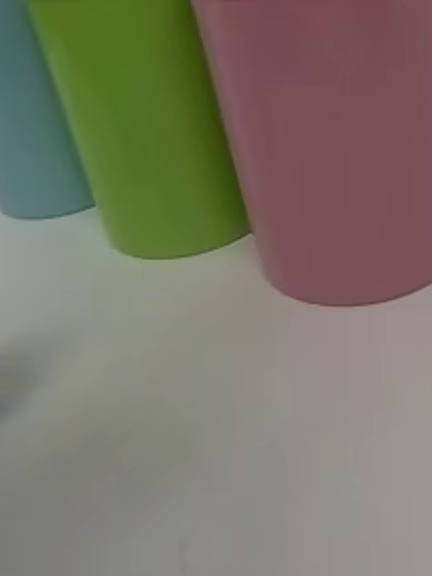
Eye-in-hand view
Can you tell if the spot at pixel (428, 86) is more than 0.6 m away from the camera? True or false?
False.
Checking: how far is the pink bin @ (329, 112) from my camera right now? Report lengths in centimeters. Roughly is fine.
45 cm.
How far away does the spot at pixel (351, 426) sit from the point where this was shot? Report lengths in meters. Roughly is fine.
0.44 m.
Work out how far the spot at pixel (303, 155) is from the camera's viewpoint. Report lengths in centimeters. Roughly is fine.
47 cm.
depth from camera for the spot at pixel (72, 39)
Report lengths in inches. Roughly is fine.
21 in.
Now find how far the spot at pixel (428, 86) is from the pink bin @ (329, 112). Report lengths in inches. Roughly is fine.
3 in.
